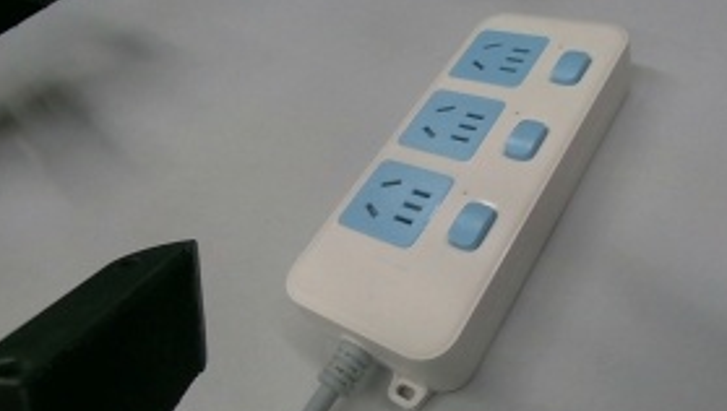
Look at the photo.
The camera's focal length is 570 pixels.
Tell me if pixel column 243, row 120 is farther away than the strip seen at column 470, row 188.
yep

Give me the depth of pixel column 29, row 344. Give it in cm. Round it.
7

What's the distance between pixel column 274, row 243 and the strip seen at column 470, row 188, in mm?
101

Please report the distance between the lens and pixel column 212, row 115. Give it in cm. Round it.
35

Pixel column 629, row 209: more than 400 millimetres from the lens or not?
nope

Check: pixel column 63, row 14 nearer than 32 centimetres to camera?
nope

